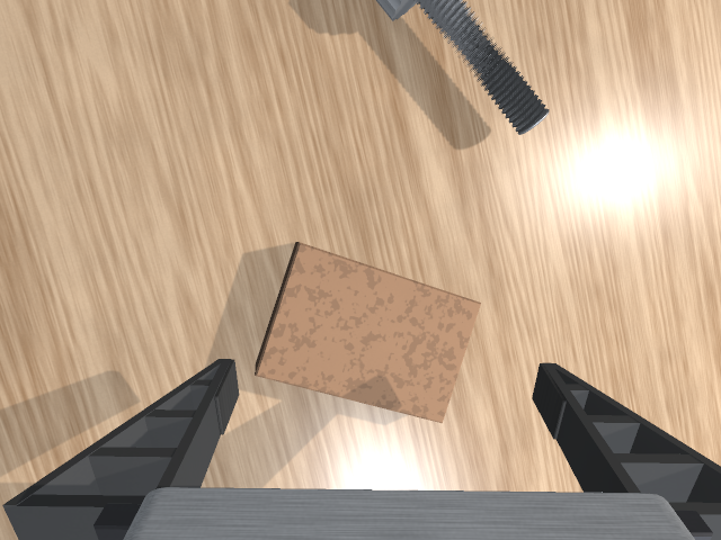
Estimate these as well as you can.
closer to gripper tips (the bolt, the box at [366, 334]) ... the box
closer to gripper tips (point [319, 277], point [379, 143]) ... point [319, 277]
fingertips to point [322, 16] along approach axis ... 9.2 cm
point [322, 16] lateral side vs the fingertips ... left
